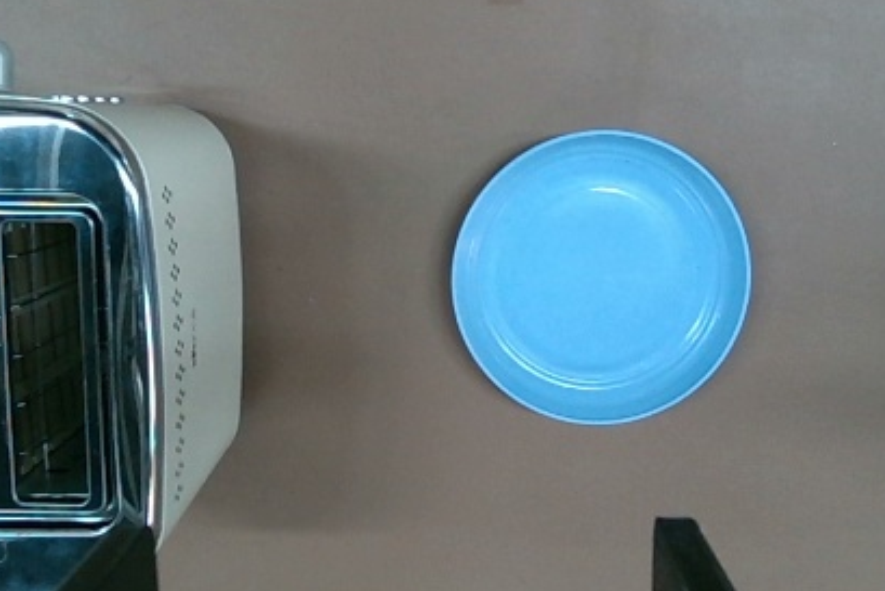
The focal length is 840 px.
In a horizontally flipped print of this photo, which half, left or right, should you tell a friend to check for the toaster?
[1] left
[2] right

[2]

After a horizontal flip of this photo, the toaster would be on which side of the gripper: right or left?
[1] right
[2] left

[1]

